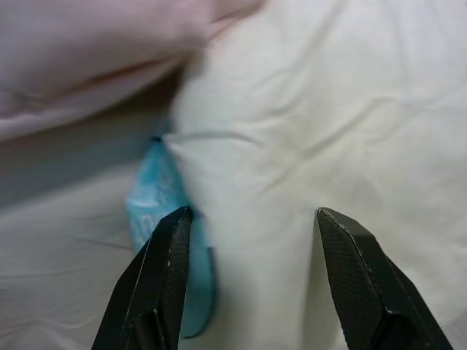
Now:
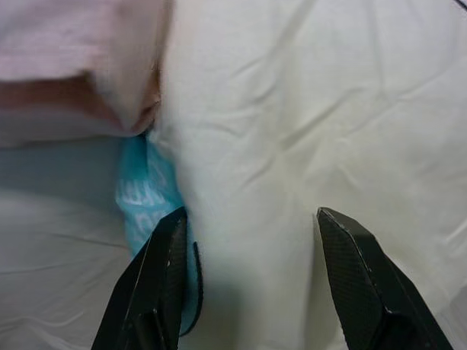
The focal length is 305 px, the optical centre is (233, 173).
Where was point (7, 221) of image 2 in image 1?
[28, 225]
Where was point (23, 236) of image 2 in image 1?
[44, 239]
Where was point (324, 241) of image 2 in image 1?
on the gripper
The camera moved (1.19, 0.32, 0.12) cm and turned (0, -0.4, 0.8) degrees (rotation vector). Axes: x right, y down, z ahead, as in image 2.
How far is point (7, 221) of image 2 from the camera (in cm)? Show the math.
Same point in image 1: (28, 225)
Lens distortion: too large to triangulate
Depth ≈ 14.5 cm
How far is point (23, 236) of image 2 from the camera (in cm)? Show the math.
Same point in image 1: (44, 239)
Lens distortion: small
With the camera's turn undone = (44, 239) rotated by (0, 0.4, -0.8) degrees = (48, 241)
Disparity in x = 48 − 23 = 25 px
Pixels from centre = 48 − 233 = -185 px
Depth = (focal length × move right − pixels from centre × move ahead) ÷ disparity = (305 × 1.19 − (-185) × 0.12) ÷ 25 = (362.95 − (-22.2)) ÷ 25 = 385.15 ÷ 25 = 15.4 cm
